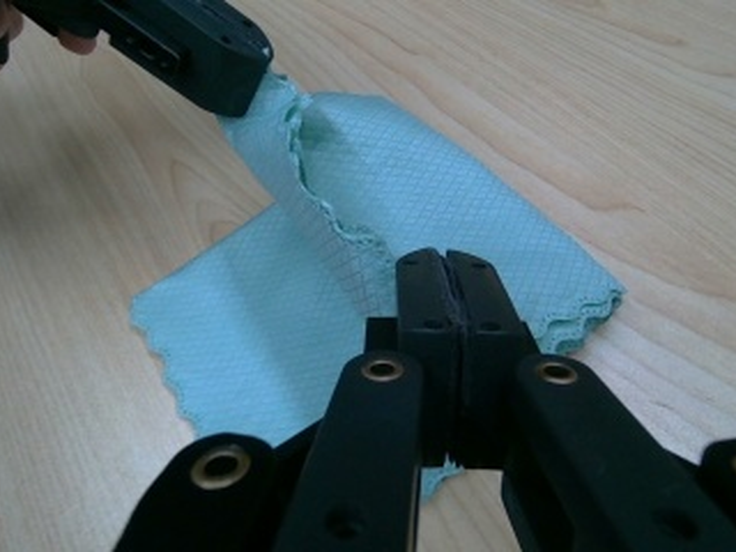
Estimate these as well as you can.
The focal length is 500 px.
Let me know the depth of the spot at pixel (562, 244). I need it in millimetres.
Estimated at 157 mm.
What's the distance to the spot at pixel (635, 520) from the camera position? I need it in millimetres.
Roughly 45 mm.
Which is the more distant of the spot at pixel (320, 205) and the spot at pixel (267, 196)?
The spot at pixel (267, 196) is farther.
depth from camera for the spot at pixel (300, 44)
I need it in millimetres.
I'd say 270 mm.
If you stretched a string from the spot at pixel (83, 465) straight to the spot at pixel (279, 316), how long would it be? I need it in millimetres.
78 mm
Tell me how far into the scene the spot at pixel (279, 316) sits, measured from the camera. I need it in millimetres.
Estimated at 183 mm.
